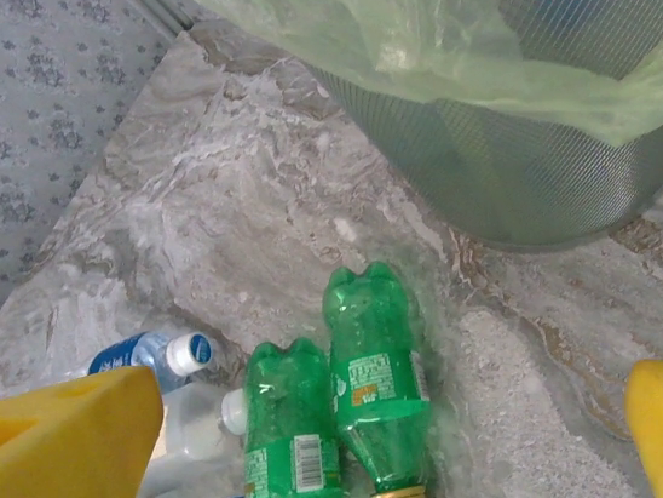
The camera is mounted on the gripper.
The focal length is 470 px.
Is the green bag near (460, 13) left or right of the gripper, and by how much? 0.016 m to the right, approximately.
How far must the jaws travel forward to reach the level of the green bag near (460, 13)? 0.050 m.
